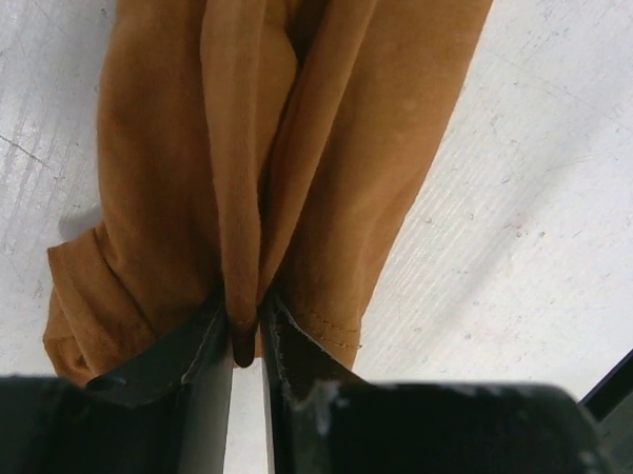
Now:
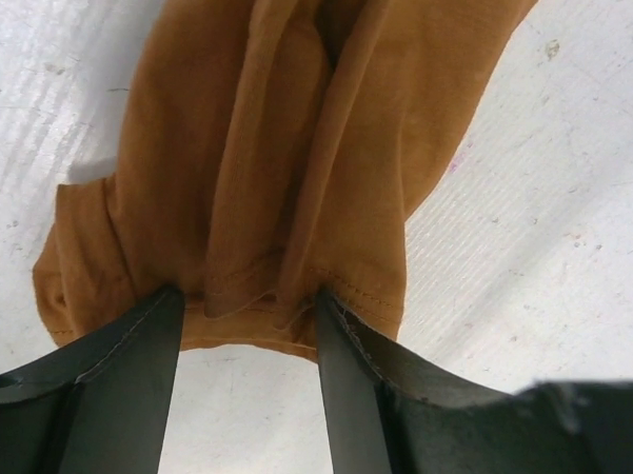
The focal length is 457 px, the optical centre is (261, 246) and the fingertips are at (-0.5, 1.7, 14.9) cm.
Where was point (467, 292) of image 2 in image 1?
[410, 297]
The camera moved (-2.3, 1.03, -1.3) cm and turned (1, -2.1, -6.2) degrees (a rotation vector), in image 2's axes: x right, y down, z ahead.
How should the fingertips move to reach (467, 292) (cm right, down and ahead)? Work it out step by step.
Same point in image 1: (410, 297)
Lens distortion: small
Corrected for the turn = (410, 297) rotated by (-1, 2.1, 6.2) degrees = (422, 323)
Parallax in x = 422 - 467 = -45 px
Pixels from centre = 422 - 261 = 161 px
Depth = (focal length * move right - pixels from centre * move ahead) / parallax = (457 * (-2.3) - 161 * (-1.3)) / (-45) = (-1051.1 - (-209.3)) / (-45) = -841.8 / (-45) = 18.7 cm
Right of the camera = (x - centre x) * depth / focal length = (467 - 261) * 18.7 / 457 = 8.4 cm
Down from the camera = (y - centre y) * depth / focal length = (292 - 246) * 18.7 / 457 = 1.9 cm
From the fingertips = (right, down, depth) - fingertips = (8.4, 1.9, 18.7) - (-0.5, 1.7, 14.9) = (8.9, 0.2, 3.8) cm
Would the fingertips close on that exact spot? no
